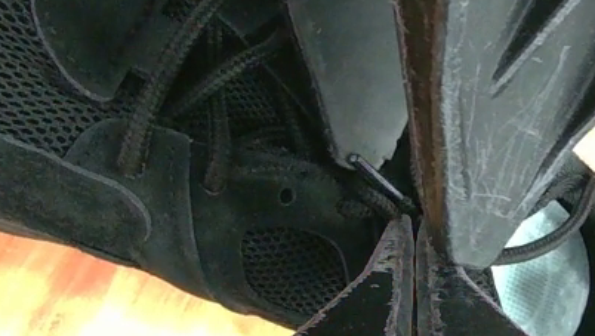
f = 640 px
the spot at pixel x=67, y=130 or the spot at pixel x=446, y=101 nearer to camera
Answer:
the spot at pixel x=446, y=101
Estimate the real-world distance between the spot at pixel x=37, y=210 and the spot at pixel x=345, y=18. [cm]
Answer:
6.7 centimeters
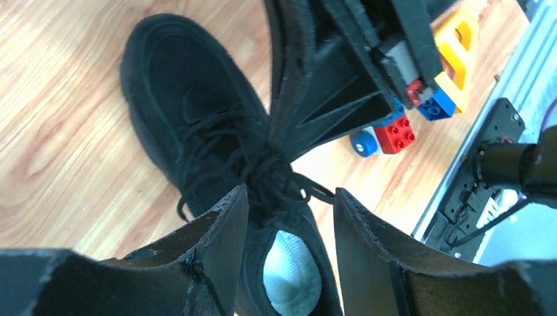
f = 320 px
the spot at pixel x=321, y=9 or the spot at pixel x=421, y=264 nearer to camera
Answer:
the spot at pixel x=421, y=264
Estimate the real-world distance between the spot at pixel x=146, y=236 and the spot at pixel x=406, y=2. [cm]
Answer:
26.2 centimeters
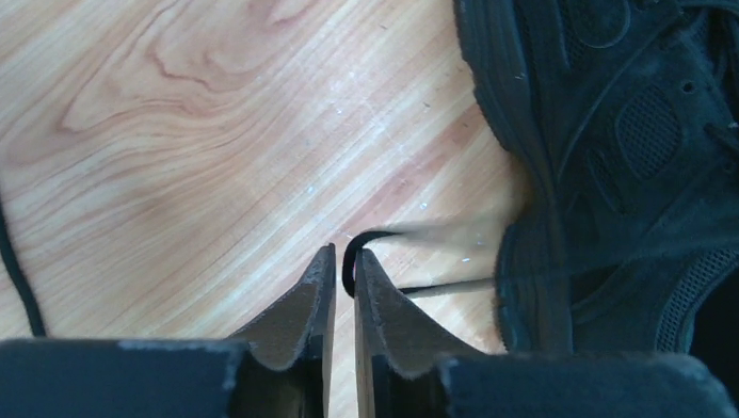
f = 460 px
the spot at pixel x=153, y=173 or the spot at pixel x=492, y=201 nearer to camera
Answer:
the spot at pixel x=153, y=173
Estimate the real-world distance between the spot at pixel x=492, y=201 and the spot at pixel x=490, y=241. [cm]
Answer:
2.2 centimeters
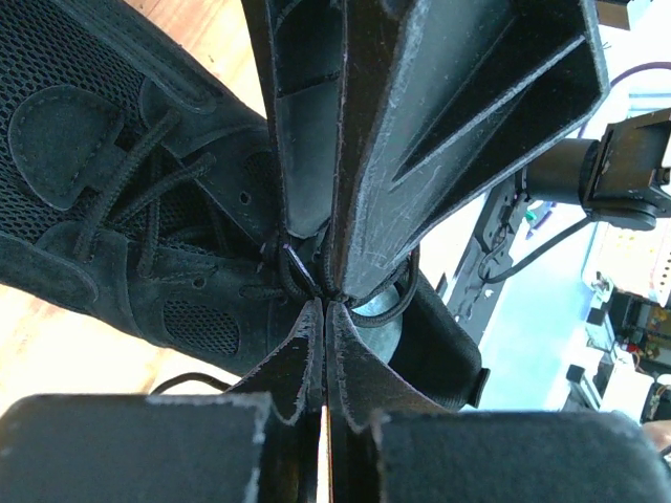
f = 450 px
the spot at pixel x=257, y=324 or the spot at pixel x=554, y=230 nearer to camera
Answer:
the spot at pixel x=257, y=324
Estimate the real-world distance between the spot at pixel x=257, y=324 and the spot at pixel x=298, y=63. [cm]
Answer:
7.9 centimeters
